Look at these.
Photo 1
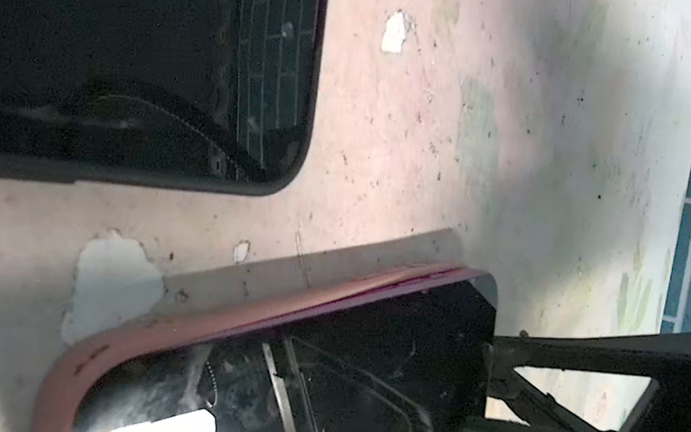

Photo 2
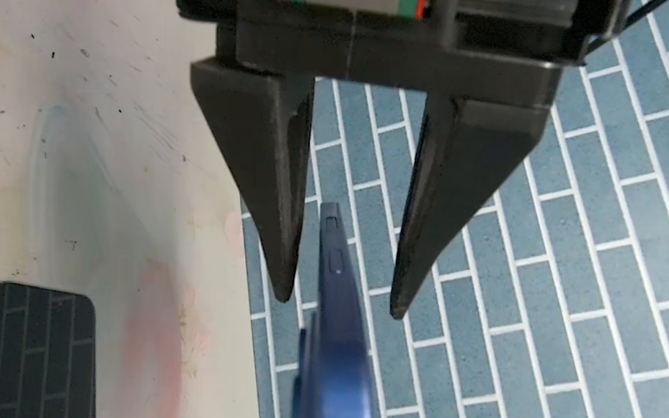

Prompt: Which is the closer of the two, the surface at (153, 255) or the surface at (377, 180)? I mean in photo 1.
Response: The surface at (153, 255).

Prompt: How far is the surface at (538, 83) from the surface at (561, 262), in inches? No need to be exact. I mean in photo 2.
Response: It comes to 19 inches.

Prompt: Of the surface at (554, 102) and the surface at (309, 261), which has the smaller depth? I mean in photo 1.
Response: The surface at (309, 261) is the nearer one.

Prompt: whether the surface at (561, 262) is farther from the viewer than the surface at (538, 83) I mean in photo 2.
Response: Yes.

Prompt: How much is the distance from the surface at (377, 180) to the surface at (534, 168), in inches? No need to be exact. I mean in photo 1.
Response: My estimate is 5 inches.

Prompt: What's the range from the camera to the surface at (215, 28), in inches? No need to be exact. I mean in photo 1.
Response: Approximately 4 inches.

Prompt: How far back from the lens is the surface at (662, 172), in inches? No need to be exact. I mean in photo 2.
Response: It's 21 inches away.

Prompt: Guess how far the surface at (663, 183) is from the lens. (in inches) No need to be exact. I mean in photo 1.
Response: Roughly 20 inches.

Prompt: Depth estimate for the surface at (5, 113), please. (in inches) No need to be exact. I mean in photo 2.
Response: The camera is 11 inches from the surface at (5, 113).

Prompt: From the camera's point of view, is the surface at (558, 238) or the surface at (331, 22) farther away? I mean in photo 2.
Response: The surface at (558, 238), it's more distant.

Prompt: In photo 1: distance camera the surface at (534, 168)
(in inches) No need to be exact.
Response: Estimated at 10 inches.

